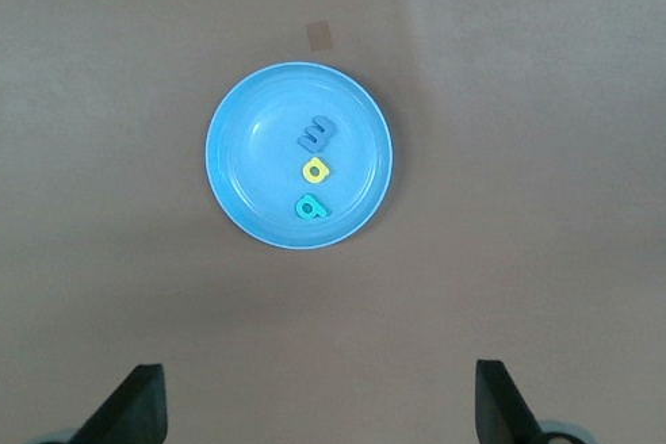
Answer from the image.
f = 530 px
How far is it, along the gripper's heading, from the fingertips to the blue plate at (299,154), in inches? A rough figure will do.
16
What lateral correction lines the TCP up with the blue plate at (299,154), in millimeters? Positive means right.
-52
